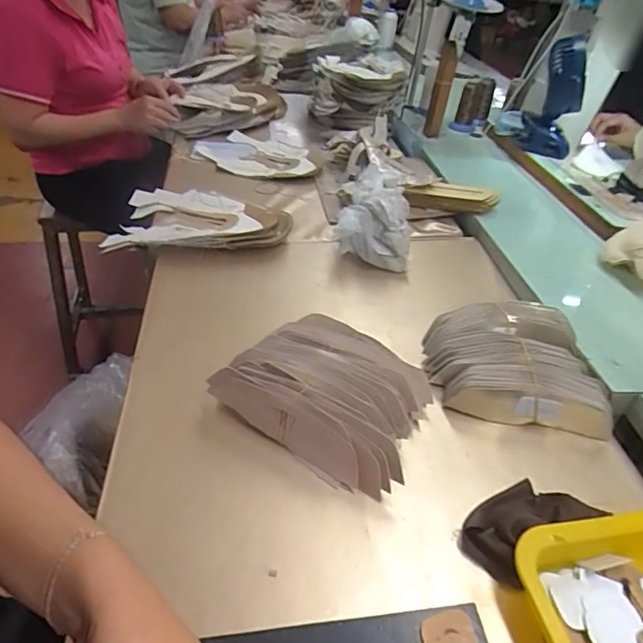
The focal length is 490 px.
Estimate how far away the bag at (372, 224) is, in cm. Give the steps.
Edges: (373, 163), (373, 266)
Physical span ≈ 16.8 cm
Span in the image = 266 - 163 = 103 px
Depth = focal length · physical span / span in the image = 490 · 16.8 / 103 = 79.9 cm
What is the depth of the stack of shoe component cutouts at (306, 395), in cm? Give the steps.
Edges: (234, 357), (403, 483)
Physical span ≈ 22.3 cm
Span in the image = √((403 - 234)² + (483 - 357)²) = 211 px
Depth = focal length · physical span / span in the image = 490 · 22.3 / 211 = 51.8 cm
